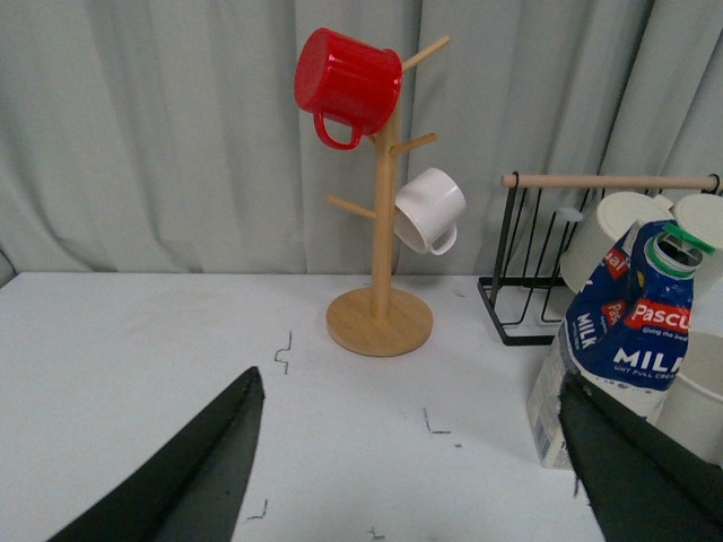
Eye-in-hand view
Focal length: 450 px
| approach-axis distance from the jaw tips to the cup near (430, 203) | 14 inches. |
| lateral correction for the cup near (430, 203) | Right. |
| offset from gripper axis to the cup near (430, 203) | Right: 3 inches, then down: 4 inches. |
